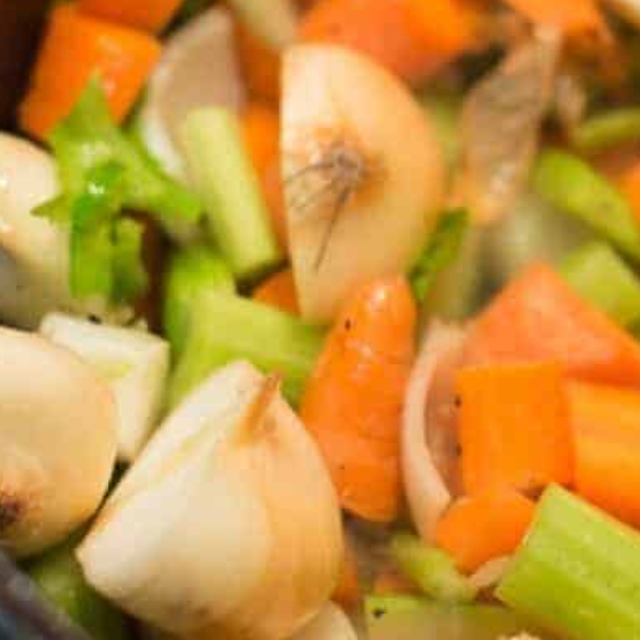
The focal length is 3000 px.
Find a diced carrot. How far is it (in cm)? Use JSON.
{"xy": [365, 396], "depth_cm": 43.3}
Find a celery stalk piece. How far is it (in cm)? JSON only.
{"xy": [612, 588], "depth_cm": 41.2}
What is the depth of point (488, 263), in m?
0.470
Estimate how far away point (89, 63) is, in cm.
45.6
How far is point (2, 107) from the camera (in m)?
0.457
